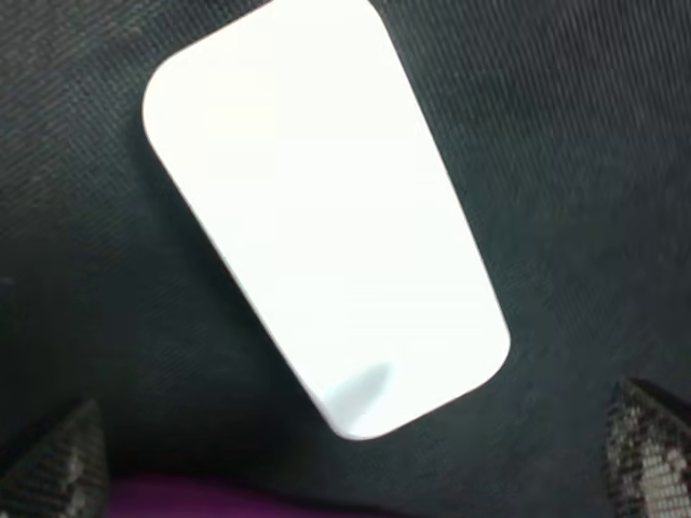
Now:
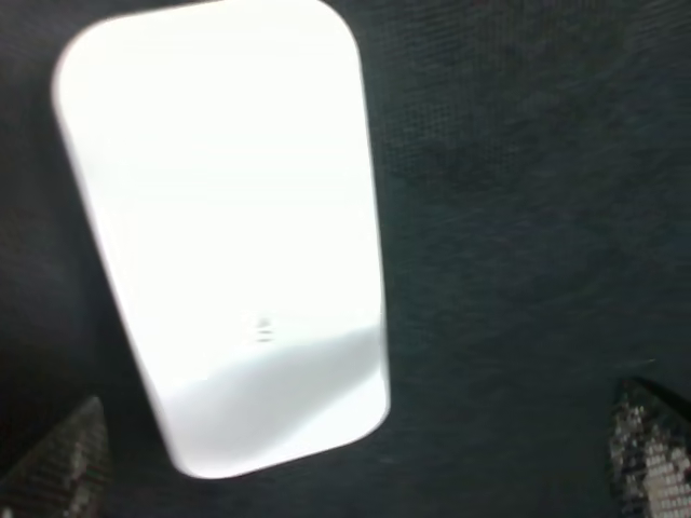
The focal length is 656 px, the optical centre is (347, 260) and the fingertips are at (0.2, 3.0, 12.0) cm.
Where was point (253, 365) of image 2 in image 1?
[383, 335]
